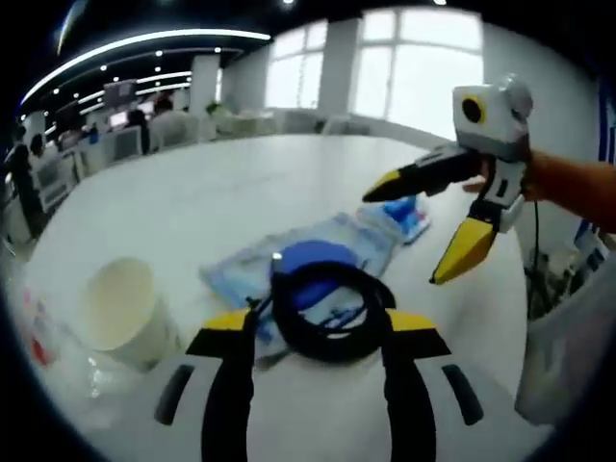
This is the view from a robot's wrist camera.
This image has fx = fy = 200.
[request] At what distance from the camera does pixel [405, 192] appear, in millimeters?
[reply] Approx. 205 millimeters.
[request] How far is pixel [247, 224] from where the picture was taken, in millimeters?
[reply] Approx. 286 millimeters.
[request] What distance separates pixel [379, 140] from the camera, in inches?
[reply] Approx. 59.6 inches.
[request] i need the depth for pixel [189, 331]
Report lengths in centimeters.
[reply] Approx. 13.4 centimeters.
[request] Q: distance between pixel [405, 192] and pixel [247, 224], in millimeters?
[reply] Approx. 215 millimeters.
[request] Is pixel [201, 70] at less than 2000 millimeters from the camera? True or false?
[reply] False.
